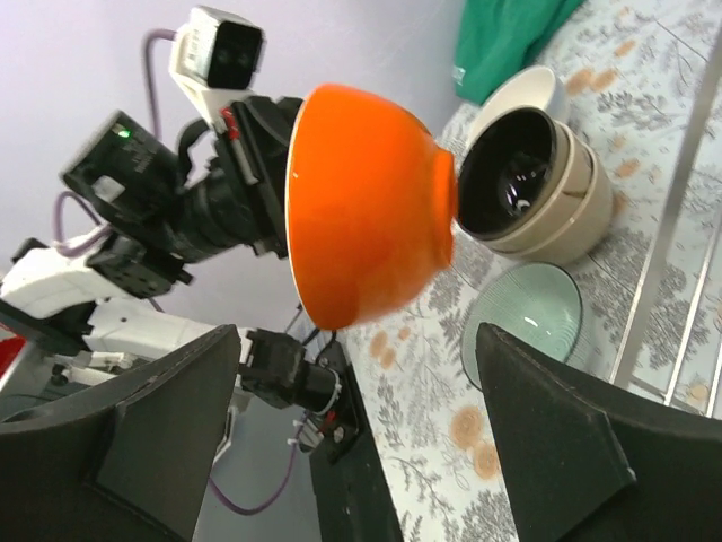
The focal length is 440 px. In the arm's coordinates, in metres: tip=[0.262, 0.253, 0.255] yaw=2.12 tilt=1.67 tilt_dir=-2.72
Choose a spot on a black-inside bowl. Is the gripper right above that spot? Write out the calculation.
Black-inside bowl: pixel (504, 175)
Spot straight below the gripper: (697, 514)
Error right in the image ≈ 0.016 m, ignoring height (the point only appears left of the landing spot because of the viewpoint)
Error up in the image ≈ 0.269 m
Image right, in the arm's axes = (cos(yaw), sin(yaw)) = (cos(2.12), sin(2.12)) = (-0.522, 0.853)
Image up, in the arm's axes = (-sin(yaw), cos(yaw)) = (-0.853, -0.522)
Move = error right * image right + error up * image up = 0.016 * (-0.522, 0.853) + 0.269 * (-0.853, -0.522) = (-0.238, -0.127) m
New position = tip + move = (0.262, 0.253) + (-0.238, -0.127) = (0.024, 0.126) m
Distance to move = sqrt((-0.238)^2 + (-0.127)^2) = 0.270 m
Lined up (within 0.02 m)? 0.270 >= 0.02, so no
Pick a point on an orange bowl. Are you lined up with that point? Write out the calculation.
Orange bowl: pixel (372, 197)
Spot straight below the gripper: (697, 514)
Error right in the image ≈ 0.024 m, ignoring height (the point only appears left of the landing spot because of the viewpoint)
Error up in the image ≈ 0.044 m
Image right, in the arm's axes = (cos(yaw), sin(yaw)) = (cos(2.12), sin(2.12)) = (-0.522, 0.853)
Image up, in the arm's axes = (-sin(yaw), cos(yaw)) = (-0.853, -0.522)
Move = error right * image right + error up * image up = 0.024 * (-0.522, 0.853) + 0.044 * (-0.853, -0.522) = (-0.050, -0.002) m
New position = tip + move = (0.262, 0.253) + (-0.050, -0.002) = (0.212, 0.251) m
Distance to move = sqrt((-0.050)^2 + (-0.002)^2) = 0.050 m
Lined up (within 0.02 m)? 0.050 >= 0.02, so no
